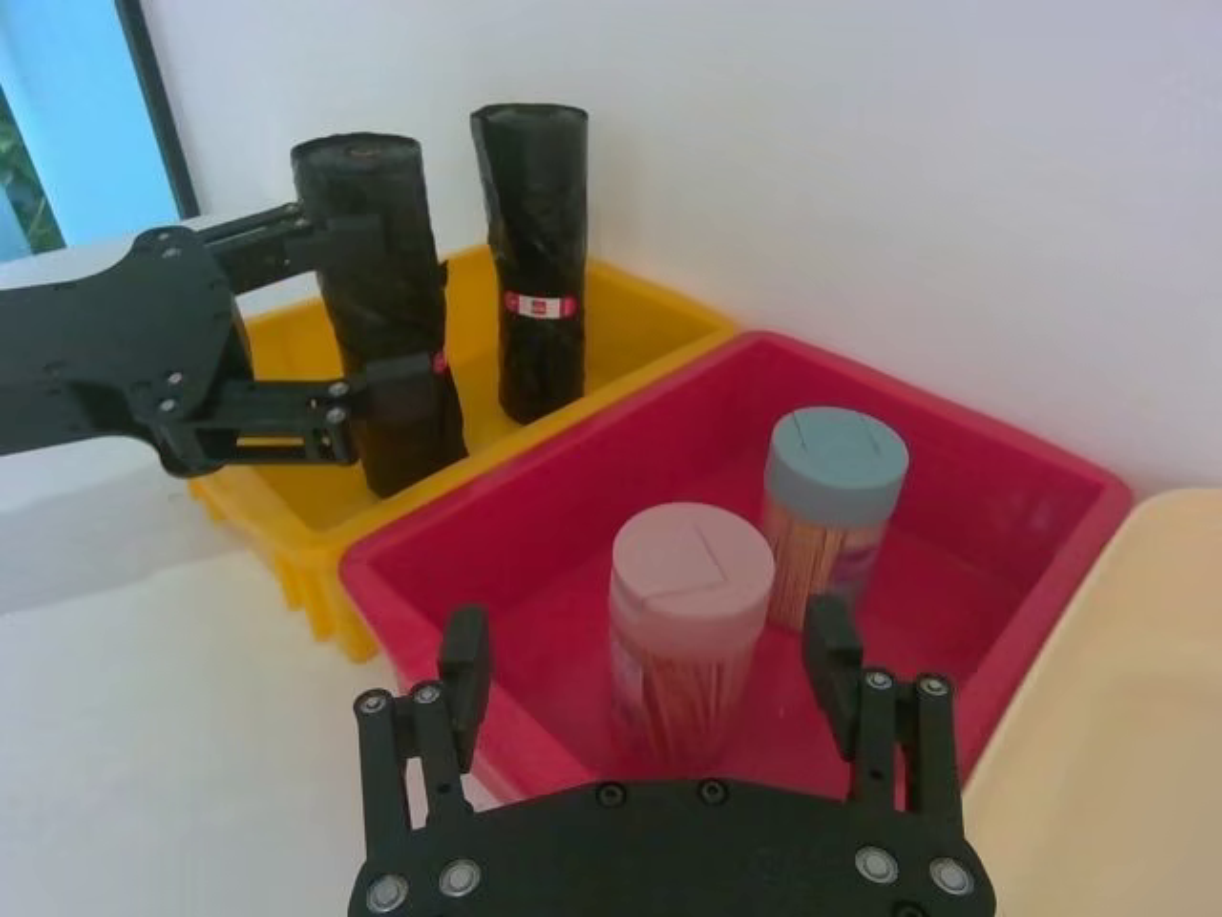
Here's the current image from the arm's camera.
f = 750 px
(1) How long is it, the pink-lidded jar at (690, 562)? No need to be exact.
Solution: 3 inches
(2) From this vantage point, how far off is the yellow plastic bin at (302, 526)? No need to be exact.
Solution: 10 inches
